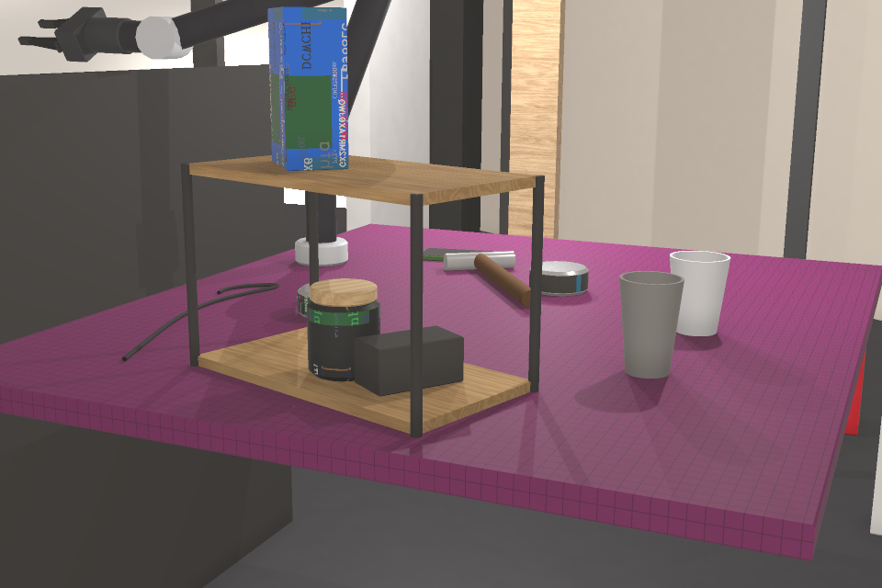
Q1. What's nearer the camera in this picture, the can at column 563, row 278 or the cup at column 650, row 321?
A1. The cup

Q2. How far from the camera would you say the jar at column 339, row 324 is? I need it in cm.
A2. 113.0 centimetres

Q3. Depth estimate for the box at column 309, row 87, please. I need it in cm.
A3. 112.0 centimetres

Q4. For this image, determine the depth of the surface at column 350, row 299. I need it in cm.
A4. 112.9 centimetres

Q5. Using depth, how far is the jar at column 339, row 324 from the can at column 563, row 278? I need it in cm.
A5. 52.1 centimetres

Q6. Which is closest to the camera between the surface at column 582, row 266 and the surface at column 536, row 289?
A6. The surface at column 536, row 289

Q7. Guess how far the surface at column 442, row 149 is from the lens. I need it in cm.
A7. 396.5 centimetres

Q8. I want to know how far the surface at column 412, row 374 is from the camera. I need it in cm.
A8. 101.0 centimetres

